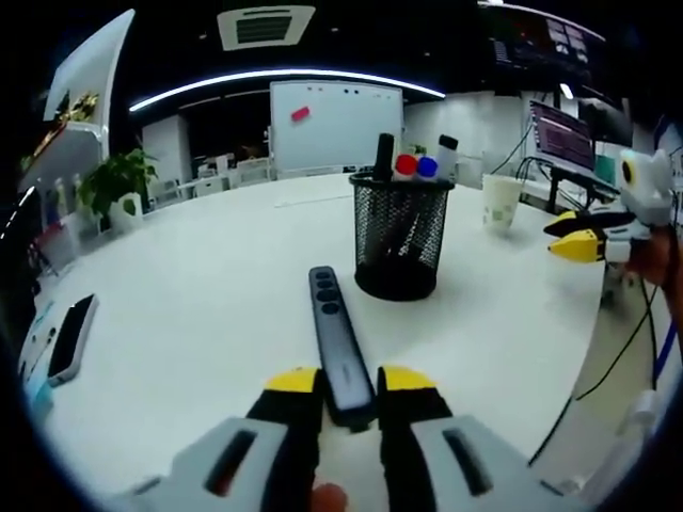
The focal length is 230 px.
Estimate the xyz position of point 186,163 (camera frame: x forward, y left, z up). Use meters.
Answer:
(4.056, 4.024, 2.359)

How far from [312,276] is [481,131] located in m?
5.455

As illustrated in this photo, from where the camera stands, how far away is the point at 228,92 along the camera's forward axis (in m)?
3.523

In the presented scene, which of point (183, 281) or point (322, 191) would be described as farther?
point (322, 191)

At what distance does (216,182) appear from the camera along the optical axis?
8.276ft

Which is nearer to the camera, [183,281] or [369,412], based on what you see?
[369,412]

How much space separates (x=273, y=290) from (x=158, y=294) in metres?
0.159

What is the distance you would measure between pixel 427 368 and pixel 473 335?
0.159ft

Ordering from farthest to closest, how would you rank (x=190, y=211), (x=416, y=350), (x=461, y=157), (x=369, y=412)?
(x=461, y=157), (x=190, y=211), (x=416, y=350), (x=369, y=412)

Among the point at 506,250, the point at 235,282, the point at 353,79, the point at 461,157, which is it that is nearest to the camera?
the point at 235,282

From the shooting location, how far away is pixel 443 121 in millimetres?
4551

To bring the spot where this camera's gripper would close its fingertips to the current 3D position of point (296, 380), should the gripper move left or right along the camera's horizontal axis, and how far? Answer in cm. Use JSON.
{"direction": "left", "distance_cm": 2.2}

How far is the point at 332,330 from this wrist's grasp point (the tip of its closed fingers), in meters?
0.016

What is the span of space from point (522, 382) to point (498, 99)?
18.213ft

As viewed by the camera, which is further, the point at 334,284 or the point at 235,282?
the point at 235,282

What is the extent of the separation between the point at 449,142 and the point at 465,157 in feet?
17.160

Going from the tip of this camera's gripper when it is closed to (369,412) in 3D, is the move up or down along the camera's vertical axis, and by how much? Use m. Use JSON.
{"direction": "down", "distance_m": 0.019}

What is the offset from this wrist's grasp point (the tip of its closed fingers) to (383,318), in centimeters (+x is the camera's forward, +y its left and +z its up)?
(4.4, -2.9, 0.5)

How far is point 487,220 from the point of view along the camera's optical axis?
1.038 feet

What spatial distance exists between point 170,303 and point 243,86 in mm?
5588

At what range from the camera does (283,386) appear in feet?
0.271

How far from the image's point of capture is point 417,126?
5.310 m

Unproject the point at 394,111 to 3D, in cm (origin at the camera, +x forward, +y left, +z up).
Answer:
(128.5, -30.8, 102.4)

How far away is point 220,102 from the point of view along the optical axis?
3.897 m

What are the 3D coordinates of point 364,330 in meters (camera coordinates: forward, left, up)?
(0.158, -0.011, -0.051)

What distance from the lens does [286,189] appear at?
766 millimetres

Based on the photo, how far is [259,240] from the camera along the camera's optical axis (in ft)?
1.074
